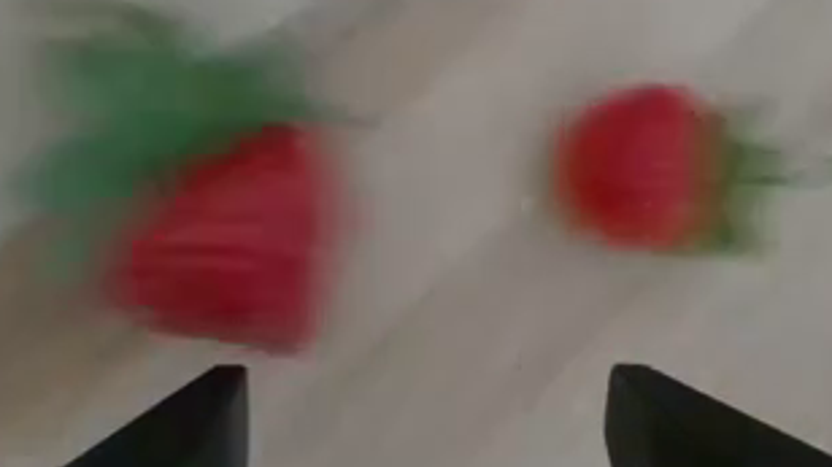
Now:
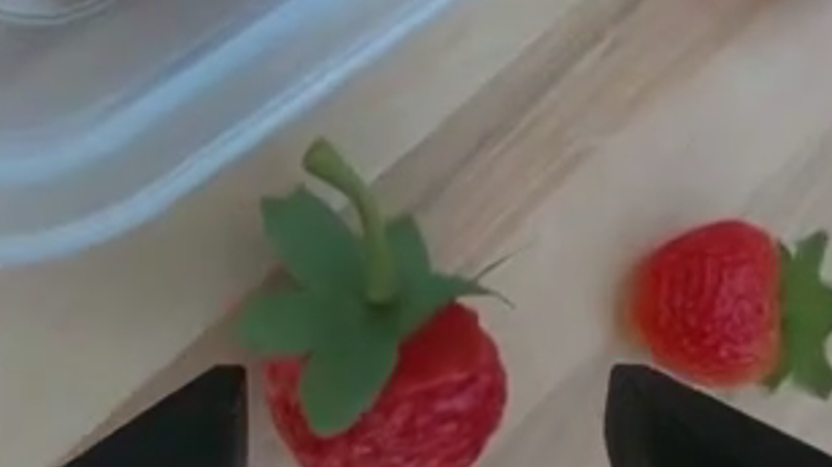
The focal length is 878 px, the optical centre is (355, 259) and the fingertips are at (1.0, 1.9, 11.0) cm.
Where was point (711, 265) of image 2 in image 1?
[640, 129]
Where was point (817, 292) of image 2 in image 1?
[746, 155]
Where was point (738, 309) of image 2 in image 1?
[667, 173]
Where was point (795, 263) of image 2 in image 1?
[727, 129]
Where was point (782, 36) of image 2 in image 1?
out of view
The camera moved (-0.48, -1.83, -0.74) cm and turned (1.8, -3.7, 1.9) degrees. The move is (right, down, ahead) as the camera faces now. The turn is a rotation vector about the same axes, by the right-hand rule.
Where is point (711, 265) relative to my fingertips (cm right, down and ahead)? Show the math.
Same point in image 1: (640, 129)
Lens distortion: small
Without the rotation = (640, 129) rotated by (-1.8, 3.7, -1.9) degrees = (699, 144)
Shift in y = 144 - 265 = -121 px
Pixels from centre = 144 - 259 = -115 px
Depth = (focal length × move down - pixels from centre × move ahead) / shift = (878 × (-1.83) - (-115) × (-0.74)) / (-121) = (-1606.74 - 85.1) / (-121) = -1691.84 / (-121) = 14.0 cm
Right of the camera = (x - centre x) × depth / focal length = (711 - 355) × 14.0 / 878 = 5.7 cm
Down from the camera = (y - centre y) × depth / focal length = (265 - 259) × 14.0 / 878 = 0.1 cm
Offset = (right, down, depth) - fingertips = (5.7, 0.1, 14.0) - (1.0, 1.9, 11.0) = (4.7, -1.8, 3.0) cm
Between the fingers? no
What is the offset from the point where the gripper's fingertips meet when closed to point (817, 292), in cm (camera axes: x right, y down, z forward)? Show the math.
Same point in image 1: (746, 155)
Lens distortion: small
Without the rotation = (746, 155) rotated by (-1.8, 3.7, -1.9) degrees = (811, 166)
Shift in y = 166 - 292 = -126 px
Pixels from centre = 166 - 259 = -93 px
Depth = (focal length × move down - pixels from centre × move ahead) / shift = (878 × (-1.83) - (-93) × (-0.74)) / (-126) = (-1606.74 - 68.82) / (-126) = -1675.56 / (-126) = 13.3 cm
Right of the camera = (x - centre x) × depth / focal length = (817 - 355) × 13.3 / 878 = 7.0 cm
Down from the camera = (y - centre y) × depth / focal length = (292 - 259) × 13.3 / 878 = 0.5 cm
Offset = (right, down, depth) - fingertips = (7.0, 0.5, 13.3) - (1.0, 1.9, 11.0) = (6.0, -1.4, 2.3) cm
Between the fingers? no
